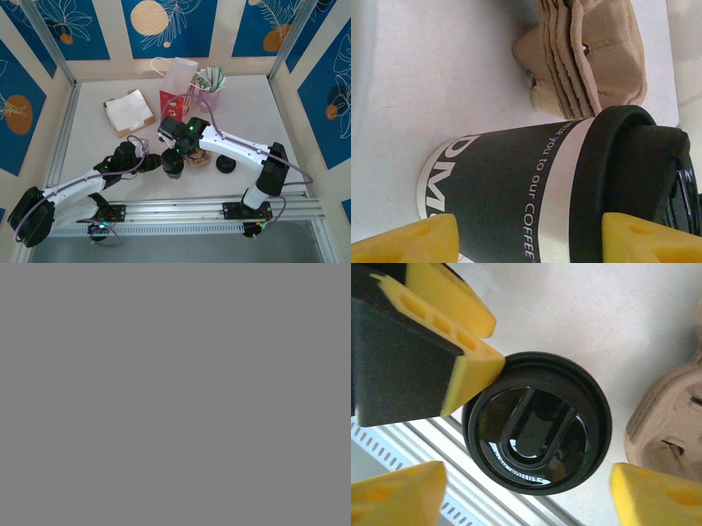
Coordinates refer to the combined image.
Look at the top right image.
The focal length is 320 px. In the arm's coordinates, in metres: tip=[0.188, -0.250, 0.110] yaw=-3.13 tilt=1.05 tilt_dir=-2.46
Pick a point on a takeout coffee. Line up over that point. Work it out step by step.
Takeout coffee: at (523, 192)
Going straight down, the gripper lands at: (362, 200)
Offset right in the picture ≈ 0.020 m
Offset up in the picture ≈ 0.008 m
Picture right, in the arm's axes = (cos(yaw), sin(yaw)) = (cos(-3.13), sin(-3.13)) = (-1.000, -0.012)
Picture up, in the arm's axes = (-sin(yaw), cos(yaw)) = (0.012, -1.000)
Move = offset right * picture right + offset up * picture up = 0.020 * (-1.000, -0.012) + 0.008 * (0.012, -1.000) = (-0.020, -0.008) m
Target = tip + move = (0.188, -0.250) + (-0.020, -0.008) = (0.168, -0.258) m
Distance to move = sqrt((-0.020)^2 + (-0.008)^2) = 0.022 m
Lined up before the move (within 0.02 m)? 0.022 >= 0.02, so no
